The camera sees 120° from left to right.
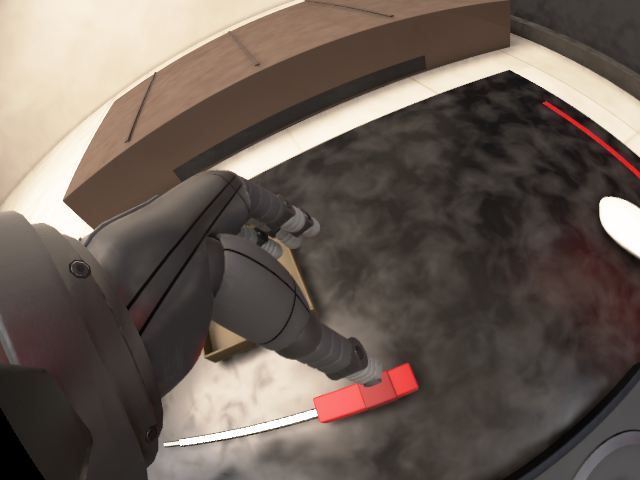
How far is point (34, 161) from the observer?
1.687m

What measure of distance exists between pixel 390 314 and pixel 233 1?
2.237m

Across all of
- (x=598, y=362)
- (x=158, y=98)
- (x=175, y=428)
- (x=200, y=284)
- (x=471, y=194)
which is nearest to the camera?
(x=200, y=284)

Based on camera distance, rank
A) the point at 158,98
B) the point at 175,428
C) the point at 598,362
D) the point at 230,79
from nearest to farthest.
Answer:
the point at 598,362
the point at 175,428
the point at 230,79
the point at 158,98

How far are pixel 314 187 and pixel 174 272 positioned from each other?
400 mm

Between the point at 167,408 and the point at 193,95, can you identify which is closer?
the point at 167,408

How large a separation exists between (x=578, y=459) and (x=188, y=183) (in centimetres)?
33.0

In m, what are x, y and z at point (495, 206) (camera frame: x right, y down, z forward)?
(0.221, -0.042, 0.340)

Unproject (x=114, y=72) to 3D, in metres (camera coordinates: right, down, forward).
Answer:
(-1.457, -1.188, 1.597)

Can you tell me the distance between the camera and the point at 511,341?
24.9 cm

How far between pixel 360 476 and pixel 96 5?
99.04 inches

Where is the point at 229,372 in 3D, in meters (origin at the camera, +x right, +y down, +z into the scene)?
(-0.104, 0.152, 0.318)

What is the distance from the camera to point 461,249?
324 millimetres

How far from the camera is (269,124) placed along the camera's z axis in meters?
0.576

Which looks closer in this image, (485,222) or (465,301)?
(465,301)

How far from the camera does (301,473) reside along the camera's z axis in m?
0.234

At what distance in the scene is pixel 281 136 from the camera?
0.585m

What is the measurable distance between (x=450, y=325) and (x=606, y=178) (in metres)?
0.340

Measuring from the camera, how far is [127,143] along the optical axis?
1.659 feet

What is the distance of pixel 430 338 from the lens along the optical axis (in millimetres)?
279

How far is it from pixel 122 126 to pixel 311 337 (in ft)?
2.504

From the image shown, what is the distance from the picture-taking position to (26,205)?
3.759 ft
